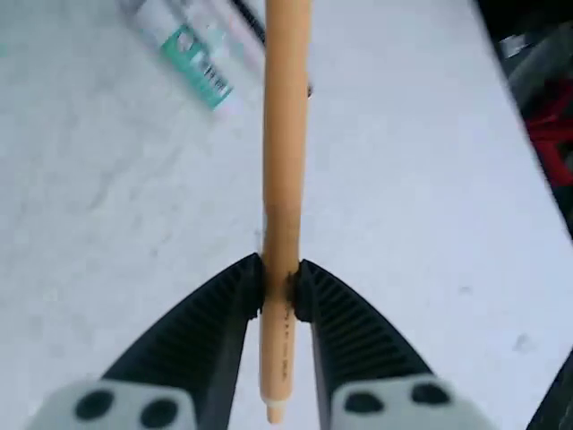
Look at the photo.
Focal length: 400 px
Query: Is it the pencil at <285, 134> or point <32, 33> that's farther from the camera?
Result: point <32, 33>
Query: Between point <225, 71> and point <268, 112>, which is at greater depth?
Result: point <225, 71>
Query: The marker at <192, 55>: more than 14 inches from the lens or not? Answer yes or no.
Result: no
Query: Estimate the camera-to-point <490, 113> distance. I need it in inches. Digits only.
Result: 17.4
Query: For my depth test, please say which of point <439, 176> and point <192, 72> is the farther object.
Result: point <439, 176>
